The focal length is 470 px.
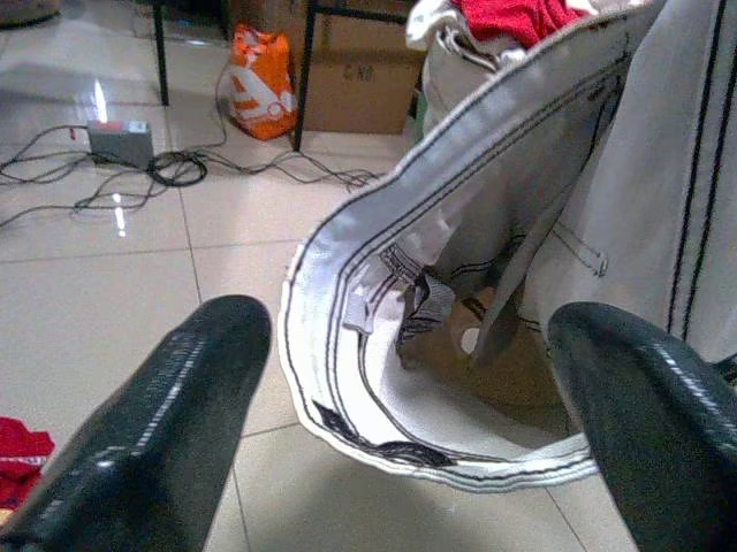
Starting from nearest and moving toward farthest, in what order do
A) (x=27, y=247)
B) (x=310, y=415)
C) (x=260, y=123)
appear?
(x=310, y=415), (x=27, y=247), (x=260, y=123)

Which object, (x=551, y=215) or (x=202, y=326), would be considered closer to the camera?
(x=202, y=326)

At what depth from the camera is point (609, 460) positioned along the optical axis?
81mm

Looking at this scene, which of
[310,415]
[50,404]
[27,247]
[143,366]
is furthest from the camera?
[27,247]

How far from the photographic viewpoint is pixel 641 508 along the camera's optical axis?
2.86 inches

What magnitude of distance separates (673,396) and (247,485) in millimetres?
841

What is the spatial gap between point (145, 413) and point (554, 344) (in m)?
0.081

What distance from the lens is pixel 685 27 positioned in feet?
0.590

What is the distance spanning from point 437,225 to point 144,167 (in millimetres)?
1314

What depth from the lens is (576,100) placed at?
247 mm

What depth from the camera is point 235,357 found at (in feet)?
0.263

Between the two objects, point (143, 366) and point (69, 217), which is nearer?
point (143, 366)

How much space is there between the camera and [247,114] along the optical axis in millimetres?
1561

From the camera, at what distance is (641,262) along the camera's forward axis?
8.53 inches

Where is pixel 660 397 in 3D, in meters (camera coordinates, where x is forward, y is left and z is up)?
(0.068, -0.042, -0.018)

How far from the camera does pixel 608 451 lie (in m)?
0.082

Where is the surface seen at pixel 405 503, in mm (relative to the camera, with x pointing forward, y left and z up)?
(843, -64, -413)

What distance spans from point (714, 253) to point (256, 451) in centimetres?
80.6

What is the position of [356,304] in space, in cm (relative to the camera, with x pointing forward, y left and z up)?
(26.9, 0.8, -1.7)

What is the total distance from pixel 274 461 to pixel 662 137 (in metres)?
0.804

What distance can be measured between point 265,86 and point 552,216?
140.7 centimetres

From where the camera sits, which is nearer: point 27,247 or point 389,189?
point 389,189

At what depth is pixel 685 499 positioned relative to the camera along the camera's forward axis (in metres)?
0.064
